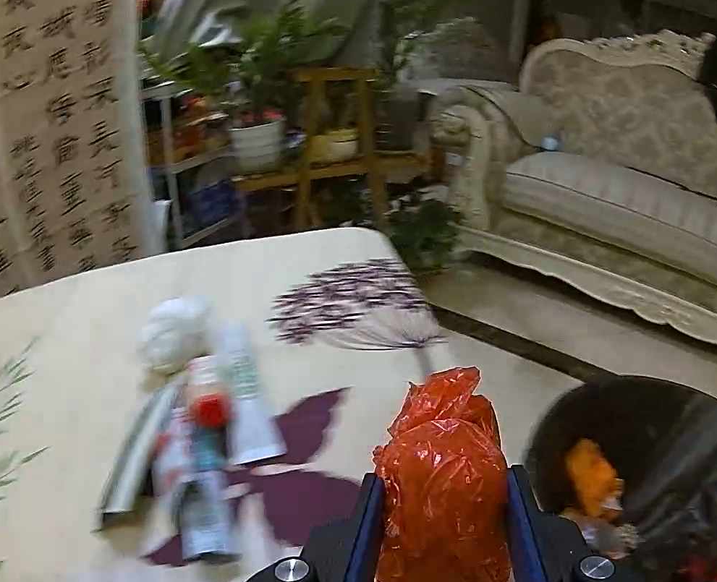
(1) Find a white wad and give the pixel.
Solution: (174, 332)
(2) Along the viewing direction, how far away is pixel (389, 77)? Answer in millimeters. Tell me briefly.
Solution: The distance from the camera to pixel (389, 77) is 1186 mm.
